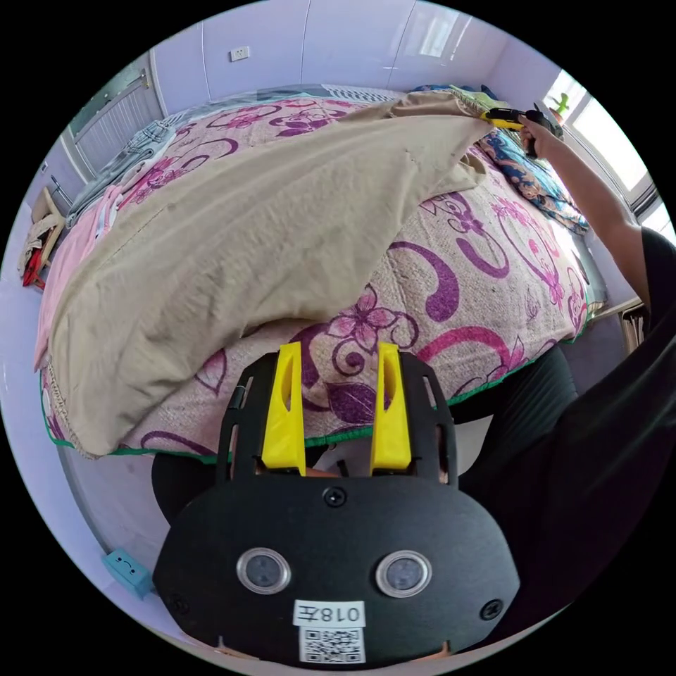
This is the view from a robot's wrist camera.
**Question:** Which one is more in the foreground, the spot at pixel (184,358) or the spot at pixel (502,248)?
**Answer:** The spot at pixel (184,358)

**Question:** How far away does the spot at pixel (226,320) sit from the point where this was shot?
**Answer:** Approximately 16cm

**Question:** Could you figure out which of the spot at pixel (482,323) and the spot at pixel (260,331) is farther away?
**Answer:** The spot at pixel (482,323)

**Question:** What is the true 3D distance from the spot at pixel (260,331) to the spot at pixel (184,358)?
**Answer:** Approximately 8cm

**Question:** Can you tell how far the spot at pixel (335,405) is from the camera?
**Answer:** Approximately 20cm

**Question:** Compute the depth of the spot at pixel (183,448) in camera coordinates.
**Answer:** Approximately 16cm

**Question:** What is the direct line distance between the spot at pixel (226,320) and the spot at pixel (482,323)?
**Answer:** Approximately 31cm

